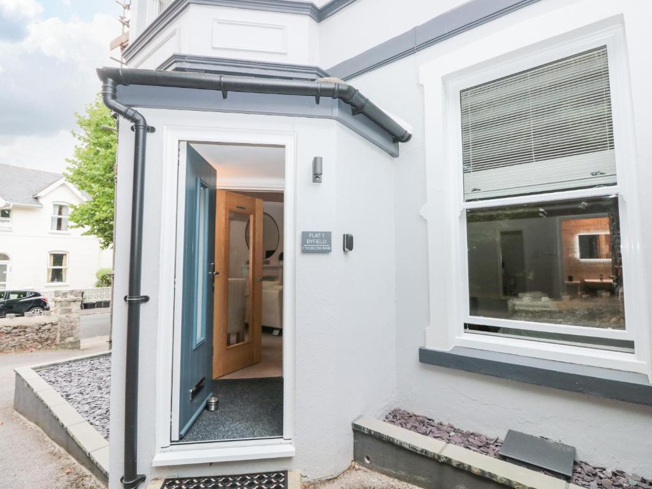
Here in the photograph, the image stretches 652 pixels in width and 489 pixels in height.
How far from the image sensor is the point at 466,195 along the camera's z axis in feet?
8.74

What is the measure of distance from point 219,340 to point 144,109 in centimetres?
259

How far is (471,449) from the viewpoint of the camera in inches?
87.2

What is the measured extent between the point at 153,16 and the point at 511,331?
19.1ft

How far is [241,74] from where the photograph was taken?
3.29 meters

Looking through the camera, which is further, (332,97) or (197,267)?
(197,267)

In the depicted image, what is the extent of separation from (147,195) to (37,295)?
15818 mm

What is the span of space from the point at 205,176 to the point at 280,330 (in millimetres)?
3900

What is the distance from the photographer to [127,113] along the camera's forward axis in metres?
2.07

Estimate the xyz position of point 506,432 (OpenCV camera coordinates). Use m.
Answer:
(1.33, 1.39, 2.30)

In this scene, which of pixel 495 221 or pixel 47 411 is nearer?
pixel 495 221

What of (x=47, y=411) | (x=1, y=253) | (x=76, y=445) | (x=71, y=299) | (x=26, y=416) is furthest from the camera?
(x=1, y=253)

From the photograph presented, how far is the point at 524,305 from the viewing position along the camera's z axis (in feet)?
7.99

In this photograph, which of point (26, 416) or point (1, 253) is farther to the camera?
point (1, 253)

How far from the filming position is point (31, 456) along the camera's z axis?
10.3ft

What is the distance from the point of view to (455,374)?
8.28 feet

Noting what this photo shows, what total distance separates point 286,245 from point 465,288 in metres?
1.56

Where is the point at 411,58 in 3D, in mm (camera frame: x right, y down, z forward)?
(793, -1730, 2887)

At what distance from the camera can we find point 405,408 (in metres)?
2.77

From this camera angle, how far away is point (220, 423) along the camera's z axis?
2.57m

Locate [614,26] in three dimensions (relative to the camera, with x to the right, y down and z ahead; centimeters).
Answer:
(191, -145, 206)

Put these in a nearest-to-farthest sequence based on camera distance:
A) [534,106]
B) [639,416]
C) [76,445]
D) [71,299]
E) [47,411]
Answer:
1. [639,416]
2. [534,106]
3. [76,445]
4. [47,411]
5. [71,299]

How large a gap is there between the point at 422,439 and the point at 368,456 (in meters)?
0.44
